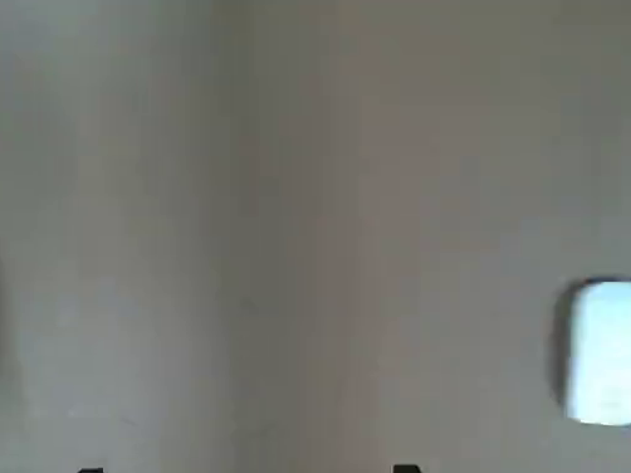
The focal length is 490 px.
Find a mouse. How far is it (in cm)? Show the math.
Pixel: (612, 351)
Edge pixels: (612, 425), (623, 281)
Apparent size = √((623 - 612)² + (425 - 281)²) = 144 px
True size ≈ 11.3 cm
Depth = focal length × true size / apparent size = 490 × 11.3 / 144 = 38.5 cm
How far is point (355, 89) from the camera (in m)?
0.377
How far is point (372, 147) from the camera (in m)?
0.380
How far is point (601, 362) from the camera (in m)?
0.369
